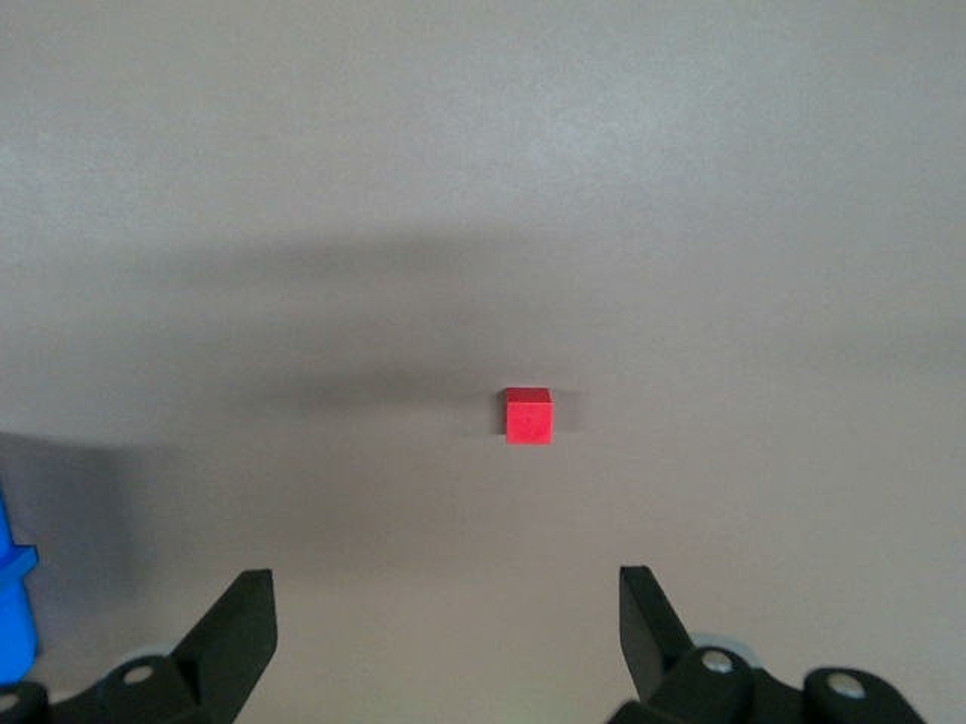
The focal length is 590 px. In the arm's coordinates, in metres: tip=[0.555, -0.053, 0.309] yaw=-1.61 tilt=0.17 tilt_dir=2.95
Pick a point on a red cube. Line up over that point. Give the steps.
Red cube: pixel (529, 403)
Spot straight below the gripper: (478, 328)
Offset right in the picture ≈ 0.039 m
Offset up in the picture ≈ -0.054 m
Picture right, in the arm's axes = (cos(yaw), sin(yaw)) = (cos(-1.61), sin(-1.61)) = (-0.039, -0.999)
Picture up, in the arm's axes = (-sin(yaw), cos(yaw)) = (0.999, -0.039)
Move = offset right × picture right + offset up × picture up = 0.039 × (-0.039, -0.999) + (-0.054) × (0.999, -0.039) = (-0.055, -0.037) m
New position = tip + move = (0.555, -0.053) + (-0.055, -0.037) = (0.500, -0.090) m
Length of the move = √((-0.055)² + (-0.037)²) = 0.066 m
Lined up before the move (within 0.02 m)? 0.066 ≥ 0.02, so no
